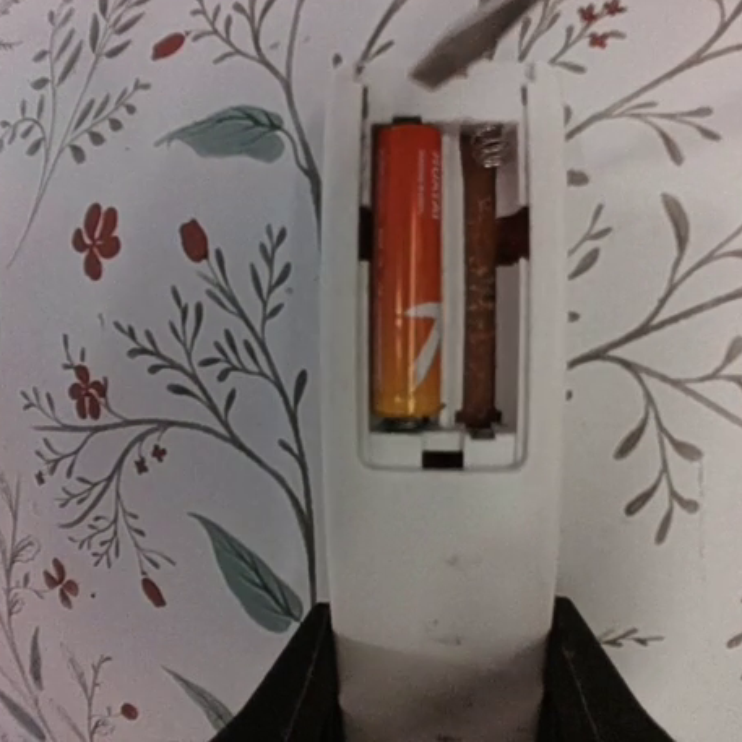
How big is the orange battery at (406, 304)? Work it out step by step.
Actual size ≈ 4.5 cm
Edge pixels: (406, 122), (406, 429)
Size in pixels = 429 − 122 = 307 px
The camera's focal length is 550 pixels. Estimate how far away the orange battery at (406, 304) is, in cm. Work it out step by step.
Depth = focal length × actual size / size in pixels = 550 × 4.5 / 307 = 8.1 cm
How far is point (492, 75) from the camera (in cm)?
7.6
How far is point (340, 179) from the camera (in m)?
0.076
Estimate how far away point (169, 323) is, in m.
0.107
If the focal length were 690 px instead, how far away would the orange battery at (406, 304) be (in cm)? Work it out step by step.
Depth = focal length × actual size / size in pixels = 690 × 4.5 / 307 = 10.1 cm
